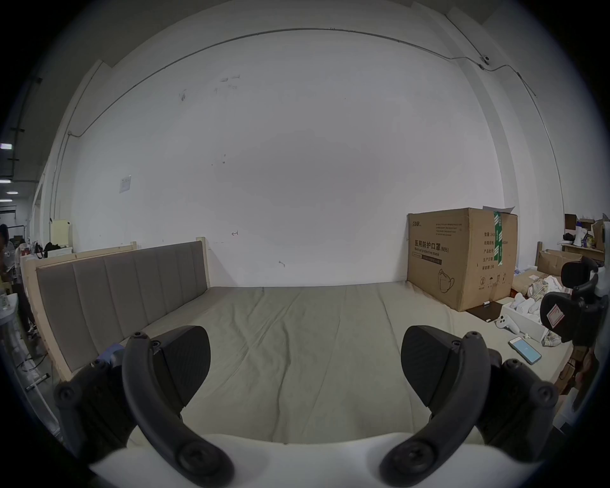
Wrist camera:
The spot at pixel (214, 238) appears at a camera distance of 48.4in.
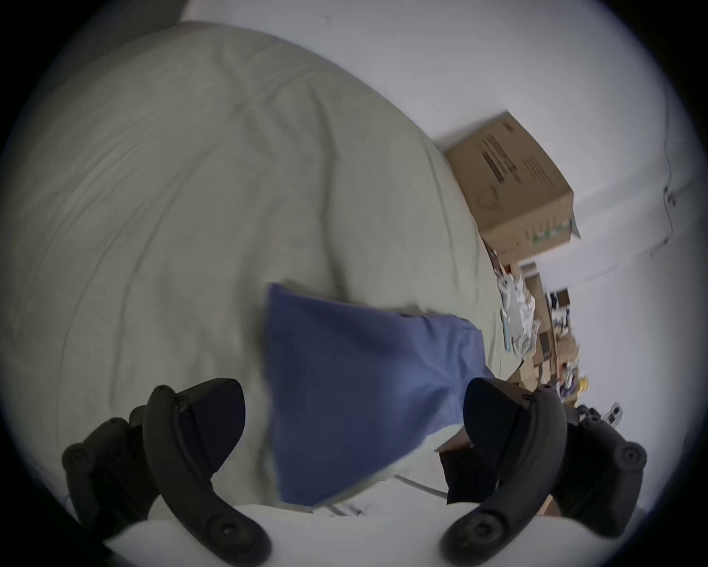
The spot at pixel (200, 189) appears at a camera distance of 6.0in.
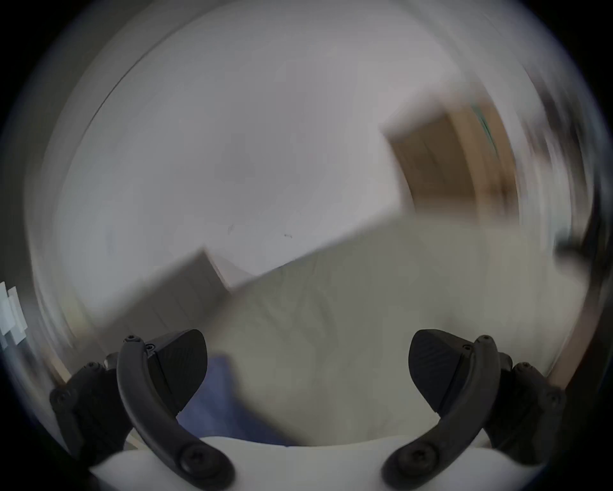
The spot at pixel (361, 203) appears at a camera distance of 45.5in.
